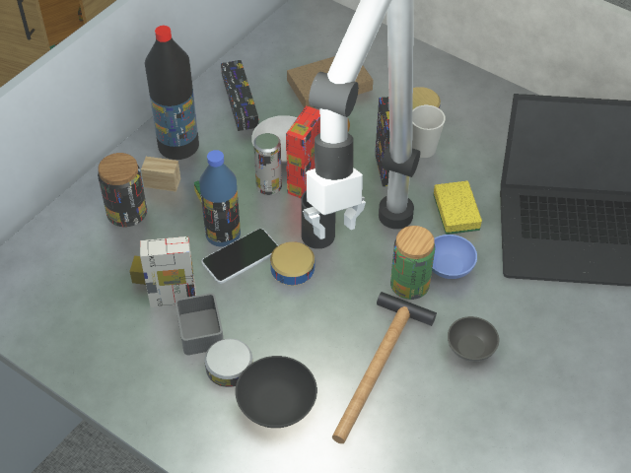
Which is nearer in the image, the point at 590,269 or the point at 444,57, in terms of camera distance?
the point at 590,269

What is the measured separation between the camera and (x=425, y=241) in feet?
6.248

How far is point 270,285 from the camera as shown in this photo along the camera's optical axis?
2.014m

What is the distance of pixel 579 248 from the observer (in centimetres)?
205.8

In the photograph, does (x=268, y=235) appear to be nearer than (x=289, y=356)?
No

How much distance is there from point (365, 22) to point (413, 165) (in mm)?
505

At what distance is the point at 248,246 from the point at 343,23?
2.342ft

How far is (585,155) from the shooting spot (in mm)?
2104

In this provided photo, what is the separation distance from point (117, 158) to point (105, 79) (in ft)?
0.708

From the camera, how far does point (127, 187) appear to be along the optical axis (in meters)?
2.013

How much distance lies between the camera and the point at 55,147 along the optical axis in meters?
2.125

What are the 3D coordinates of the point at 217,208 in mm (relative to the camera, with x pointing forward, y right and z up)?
(1982, -184, 53)

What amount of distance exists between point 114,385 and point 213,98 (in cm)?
74.9

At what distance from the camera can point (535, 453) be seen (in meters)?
1.792

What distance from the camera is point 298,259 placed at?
200.9 centimetres

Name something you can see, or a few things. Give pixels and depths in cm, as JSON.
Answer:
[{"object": "bowl", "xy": [454, 256], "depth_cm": 205.5}, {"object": "phone", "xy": [240, 255], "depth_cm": 204.8}]

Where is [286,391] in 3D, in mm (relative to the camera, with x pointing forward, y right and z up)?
(1862, -51, -274)

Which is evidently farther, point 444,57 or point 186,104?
point 444,57
